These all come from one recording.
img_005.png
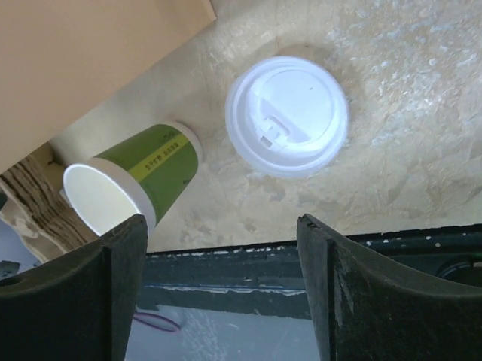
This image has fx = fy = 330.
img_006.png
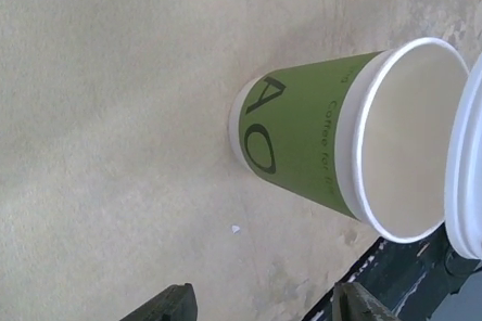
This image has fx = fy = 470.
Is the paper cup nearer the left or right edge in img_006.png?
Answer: Right.
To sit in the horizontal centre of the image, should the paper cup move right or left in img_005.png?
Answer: Right.
